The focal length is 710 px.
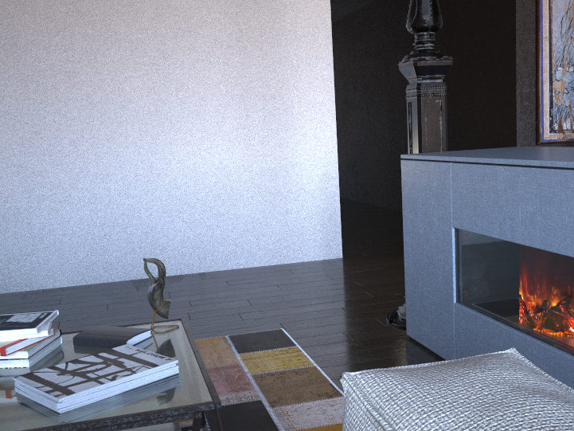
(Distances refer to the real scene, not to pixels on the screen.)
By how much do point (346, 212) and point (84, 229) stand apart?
400 cm

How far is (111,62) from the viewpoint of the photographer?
4835 mm

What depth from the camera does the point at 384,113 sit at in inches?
327

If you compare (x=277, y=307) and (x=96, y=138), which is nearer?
(x=277, y=307)

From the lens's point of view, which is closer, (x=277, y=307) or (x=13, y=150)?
(x=277, y=307)

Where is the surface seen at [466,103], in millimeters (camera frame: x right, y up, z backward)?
(1621, 1014, -6384)

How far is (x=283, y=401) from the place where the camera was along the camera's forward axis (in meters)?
2.52

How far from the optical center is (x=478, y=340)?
2.55m

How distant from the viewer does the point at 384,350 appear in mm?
3051

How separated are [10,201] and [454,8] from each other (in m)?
4.17

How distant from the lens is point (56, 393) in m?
1.52

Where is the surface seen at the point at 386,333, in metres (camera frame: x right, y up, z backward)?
(0.47, -0.56, -3.31)

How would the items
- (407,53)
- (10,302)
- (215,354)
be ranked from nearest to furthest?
(215,354) < (10,302) < (407,53)

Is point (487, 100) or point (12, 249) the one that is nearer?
point (12, 249)

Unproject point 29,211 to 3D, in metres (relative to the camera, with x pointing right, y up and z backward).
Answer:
(-1.72, 0.02, -4.80)

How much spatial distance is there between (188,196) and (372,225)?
2573 mm

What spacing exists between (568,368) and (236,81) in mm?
3525

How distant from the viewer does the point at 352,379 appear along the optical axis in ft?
2.96

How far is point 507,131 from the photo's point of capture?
5.74m

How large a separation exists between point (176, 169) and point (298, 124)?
937mm

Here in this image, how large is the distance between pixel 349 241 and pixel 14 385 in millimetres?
4590

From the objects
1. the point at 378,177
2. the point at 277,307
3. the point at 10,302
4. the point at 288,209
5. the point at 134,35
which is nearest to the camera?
the point at 277,307

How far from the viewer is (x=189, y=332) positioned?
6.69 feet
